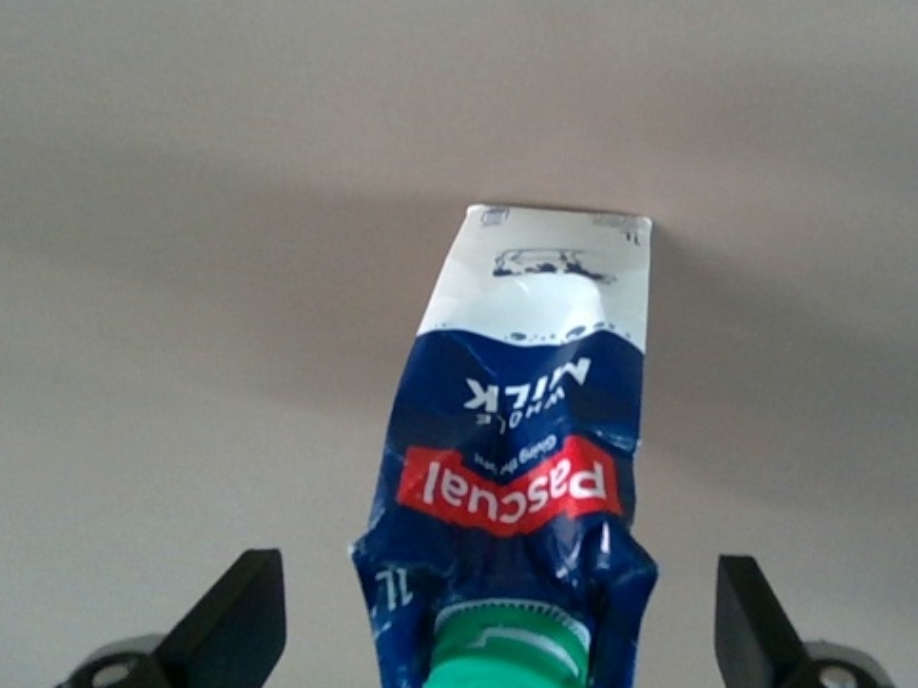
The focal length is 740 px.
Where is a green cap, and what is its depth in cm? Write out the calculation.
Location: (510, 658)
Endpoints: (430, 673), (588, 673)
Size in pixels = 588 − 430 = 158 px
Physical size ≈ 2.9 cm
Distance from the camera = focal length × physical size ÷ size in pixels = 740 × 2.9 ÷ 158 = 13.6 cm
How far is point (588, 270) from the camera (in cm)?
22.7
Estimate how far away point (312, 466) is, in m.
0.370
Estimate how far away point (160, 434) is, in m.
0.370
